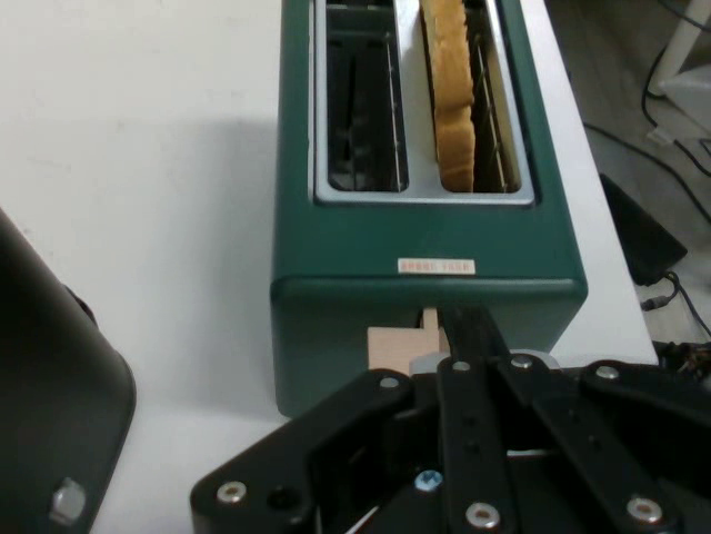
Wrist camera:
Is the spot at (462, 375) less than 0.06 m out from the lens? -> No
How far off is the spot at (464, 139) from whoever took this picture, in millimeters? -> Roughly 277 mm.
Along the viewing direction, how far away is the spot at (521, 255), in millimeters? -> Roughly 266 mm.
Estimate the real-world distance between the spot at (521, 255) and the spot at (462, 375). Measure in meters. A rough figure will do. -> That's roughly 0.13 m.
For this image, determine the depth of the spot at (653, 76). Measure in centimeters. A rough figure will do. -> Estimated at 134 cm.
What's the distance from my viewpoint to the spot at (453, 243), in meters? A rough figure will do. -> 0.27 m.
